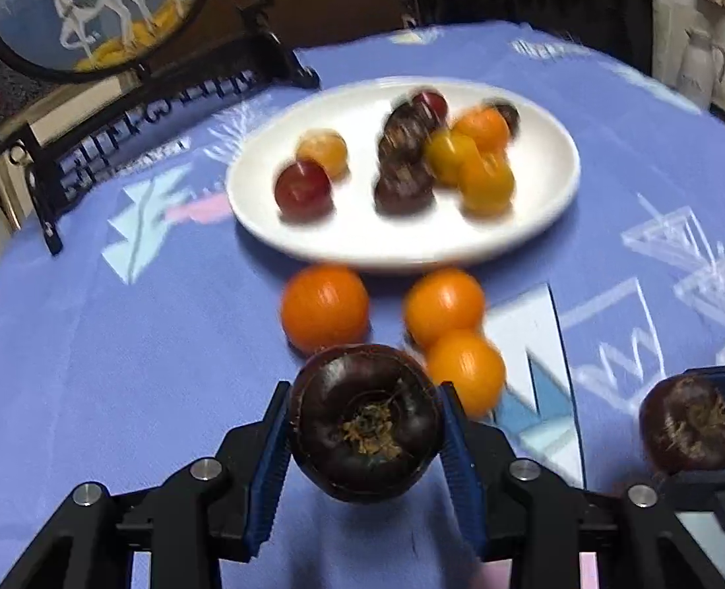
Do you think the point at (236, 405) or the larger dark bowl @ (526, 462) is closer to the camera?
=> No larger dark bowl in this image.
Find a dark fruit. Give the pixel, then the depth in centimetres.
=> (367, 431), 10 centimeters
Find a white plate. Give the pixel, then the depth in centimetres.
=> (561, 170), 24 centimeters
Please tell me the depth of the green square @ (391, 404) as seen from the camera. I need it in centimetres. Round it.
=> Not in view.
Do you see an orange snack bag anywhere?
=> No.
